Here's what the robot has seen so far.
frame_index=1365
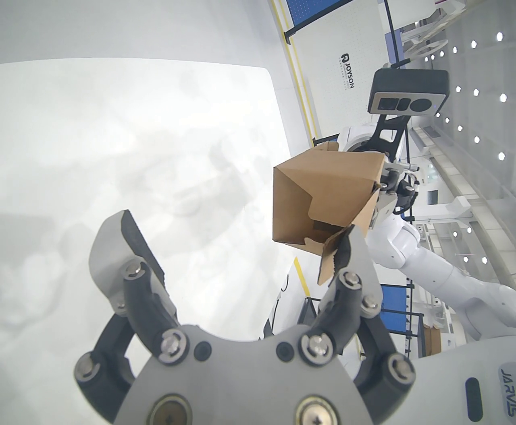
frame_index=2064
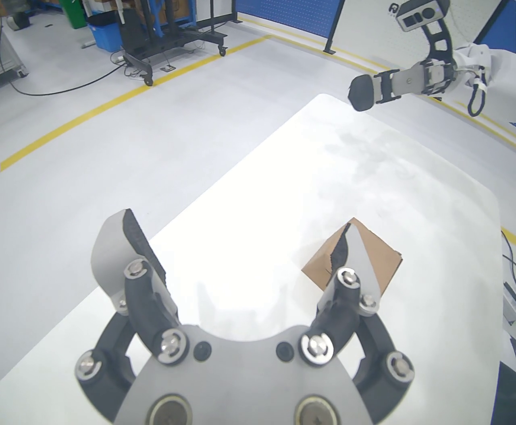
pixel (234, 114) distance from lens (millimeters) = 1514
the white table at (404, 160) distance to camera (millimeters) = 482
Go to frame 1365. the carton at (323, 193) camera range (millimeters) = 145
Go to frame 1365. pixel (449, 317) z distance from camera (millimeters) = 3252
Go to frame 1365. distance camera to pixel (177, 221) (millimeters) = 295
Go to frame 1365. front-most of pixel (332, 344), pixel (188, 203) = pixel (332, 344)
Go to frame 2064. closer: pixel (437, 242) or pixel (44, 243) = pixel (437, 242)
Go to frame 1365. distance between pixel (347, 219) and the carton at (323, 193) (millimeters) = 26
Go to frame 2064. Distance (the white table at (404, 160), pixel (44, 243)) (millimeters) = 1480
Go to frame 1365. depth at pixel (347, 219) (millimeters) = 138
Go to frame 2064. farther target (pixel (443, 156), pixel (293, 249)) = pixel (443, 156)
